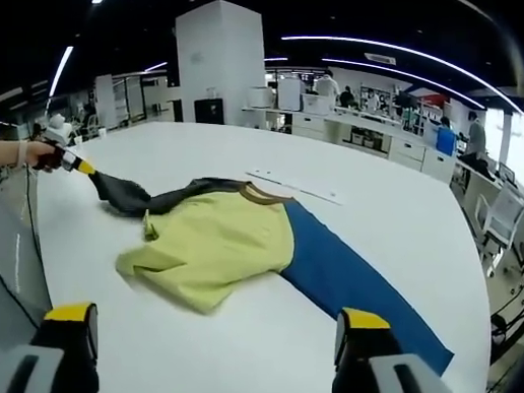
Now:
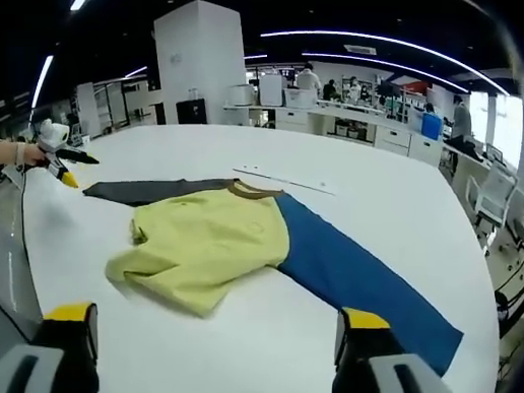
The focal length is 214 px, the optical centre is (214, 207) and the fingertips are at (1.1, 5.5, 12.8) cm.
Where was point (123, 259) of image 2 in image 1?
[133, 254]
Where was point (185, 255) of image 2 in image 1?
[193, 254]
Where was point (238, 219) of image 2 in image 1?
[246, 223]
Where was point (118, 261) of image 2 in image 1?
[128, 255]
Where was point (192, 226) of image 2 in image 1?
[202, 227]
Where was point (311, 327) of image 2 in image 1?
[309, 334]
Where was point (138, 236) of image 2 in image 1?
[149, 232]
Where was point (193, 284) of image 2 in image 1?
[199, 283]
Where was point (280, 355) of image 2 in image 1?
[276, 357]
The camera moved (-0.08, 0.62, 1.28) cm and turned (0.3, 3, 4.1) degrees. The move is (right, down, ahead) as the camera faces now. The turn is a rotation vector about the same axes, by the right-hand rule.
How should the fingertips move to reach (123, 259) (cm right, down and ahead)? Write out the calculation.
In image 1: (133, 254)
Lens distortion: small
Corrected for the turn = (133, 254) rotated by (-0.3, -3, -4.1) degrees = (124, 262)
Parallax in y = 262 − 259 = 3 px, too small to triangulate
Depth ≈ 27.1 cm
Right of the camera ≈ -12.6 cm
Down from the camera ≈ 7.2 cm
From the fingertips = (right, down, depth) − fingertips = (-12.6, 7.2, 27.1) − (1.1, 5.5, 12.8) = (-13.7, 1.7, 14.3) cm
Between the fingers? no
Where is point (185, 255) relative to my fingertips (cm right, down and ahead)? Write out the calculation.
In image 1: (193, 254)
Lens distortion: small
Corrected for the turn = (193, 254) rotated by (-0.3, -3, -4.1) degrees = (185, 257)
Parallax in y = 257 − 255 = 2 px, too small to triangulate
Depth ≈ 29.7 cm
Right of the camera ≈ -4.1 cm
Down from the camera ≈ 6.9 cm
From the fingertips = (right, down, depth) − fingertips = (-4.1, 6.9, 29.7) − (1.1, 5.5, 12.8) = (-5.2, 1.4, 16.9) cm
Between the fingers? no
